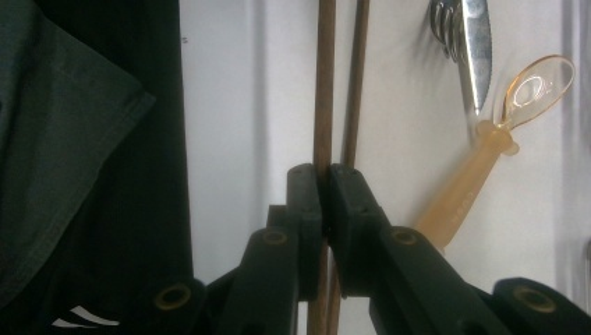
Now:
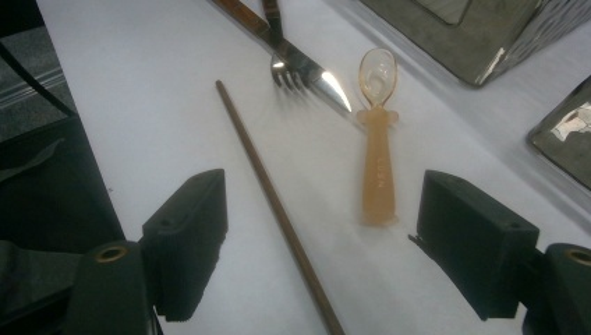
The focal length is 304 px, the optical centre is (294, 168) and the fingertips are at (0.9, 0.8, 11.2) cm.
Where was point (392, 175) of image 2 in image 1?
[468, 213]
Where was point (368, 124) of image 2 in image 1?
[483, 142]
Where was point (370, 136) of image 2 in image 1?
[476, 156]
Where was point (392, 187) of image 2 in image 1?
[459, 225]
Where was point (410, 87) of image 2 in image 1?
[549, 119]
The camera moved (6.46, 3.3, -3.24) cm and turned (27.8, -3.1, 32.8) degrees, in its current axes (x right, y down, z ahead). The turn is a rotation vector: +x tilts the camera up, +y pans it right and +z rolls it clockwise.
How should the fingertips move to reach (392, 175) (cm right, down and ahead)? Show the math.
Match in image 1: (468, 213)
Lens distortion: small
With the camera's turn undone = (468, 213) rotated by (-27.8, 3.1, -32.8) degrees = (553, 248)
Shift in x = 553 - 392 = 161 px
Pixels from centre = 553 - 294 = 259 px
Depth = (focal length * move right - pixels from centre * move ahead) / shift = (304 * 6.46 - 259 * (-3.24)) / 161 = (1963.84 - (-839.16)) / 161 = 2803 / 161 = 17.4 cm
Right of the camera = (x - centre x) * depth / focal length = (392 - 294) * 17.4 / 304 = 5.6 cm
Down from the camera = (y - centre y) * depth / focal length = (175 - 168) * 17.4 / 304 = 0.4 cm
Offset = (right, down, depth) - fingertips = (5.6, 0.4, 17.4) - (0.9, 0.8, 11.2) = (4.7, -0.4, 6.2) cm
Is that point where the fingertips would close? no
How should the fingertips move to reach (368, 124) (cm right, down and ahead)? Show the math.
Match in image 1: (483, 142)
Lens distortion: small
With the camera's turn undone = (483, 142) rotated by (-27.8, 3.1, -32.8) degrees = (500, 178)
Shift in x = 500 - 368 = 132 px
Pixels from centre = 500 - 294 = 206 px
Depth = (focal length * move right - pixels from centre * move ahead) / shift = (304 * 6.46 - 206 * (-3.24)) / 132 = (1963.84 - (-667.44)) / 132 = 2631.28 / 132 = 19.9 cm
Right of the camera = (x - centre x) * depth / focal length = (368 - 294) * 19.9 / 304 = 4.8 cm
Down from the camera = (y - centre y) * depth / focal length = (124 - 168) * 19.9 / 304 = -2.9 cm
Offset = (right, down, depth) - fingertips = (4.8, -2.9, 19.9) - (0.9, 0.8, 11.2) = (3.9, -3.7, 8.7) cm
Is that point where the fingertips would close? no
